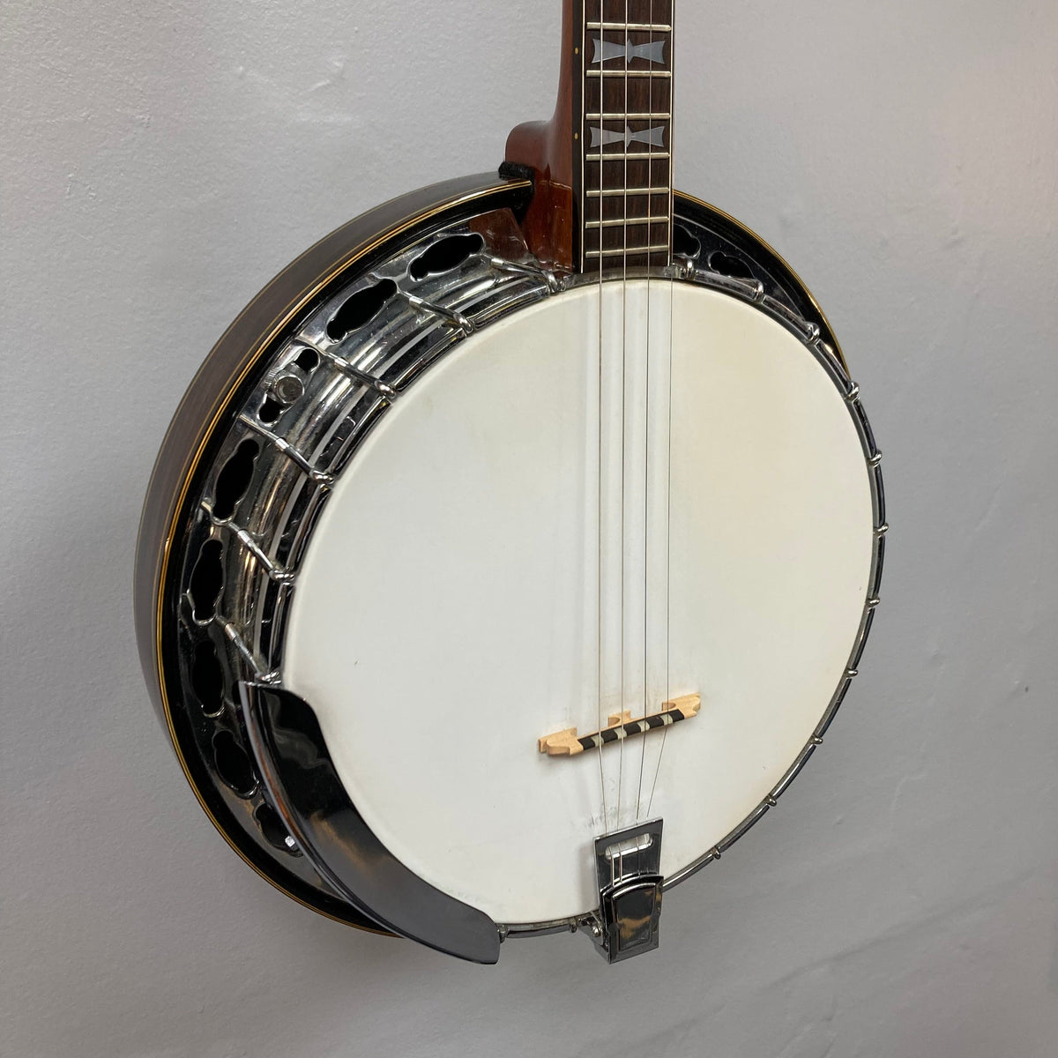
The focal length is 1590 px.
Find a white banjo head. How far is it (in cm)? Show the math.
Pixel: (552, 555)
Edge pixels: (393, 852), (779, 323)
Apparent span = √((779 - 393)² + (852 - 323)²) = 655 px
Real span ≈ 29.2 cm
Distance = focal length · real span / apparent span = 1590 · 29.2 / 655 = 70.9 cm
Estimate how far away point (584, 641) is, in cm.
71.9
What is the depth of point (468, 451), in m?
0.663
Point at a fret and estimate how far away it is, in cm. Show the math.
Pixel: (631, 73)
Edge pixels: (587, 73), (671, 74)
Apparent span = √((671 - 587)² + (74 - 73)²) = 84 px
Real span ≈ 3.5 cm
Distance = focal length · real span / apparent span = 1590 · 3.5 / 84 = 66.2 cm
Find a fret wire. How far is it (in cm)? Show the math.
Pixel: (631, 26)
Edge pixels: (588, 25), (671, 28)
Apparent span = √((671 - 588)² + (28 - 25)²) = 83 px
Real span ≈ 3.4 cm
Distance = focal length · real span / apparent span = 1590 · 3.4 / 83 = 65.1 cm
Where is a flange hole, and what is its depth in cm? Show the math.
Pixel: (234, 480)
Edge pixels: (217, 517), (252, 441)
Apparent span = √((252 - 217)² + (517 - 441)²) = 84 px
Real span ≈ 3.6 cm
Distance = focal length · real span / apparent span = 1590 · 3.6 / 84 = 68.1 cm
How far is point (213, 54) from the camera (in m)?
0.760
